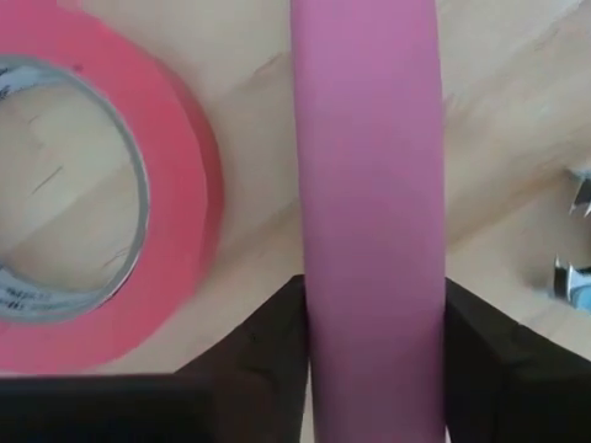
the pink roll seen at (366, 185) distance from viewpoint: 79 millimeters
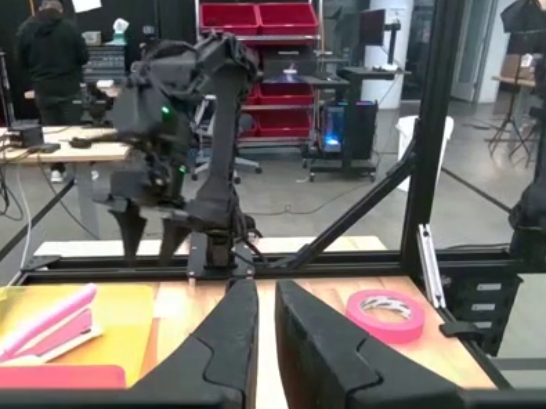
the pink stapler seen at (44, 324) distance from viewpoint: 577 millimeters
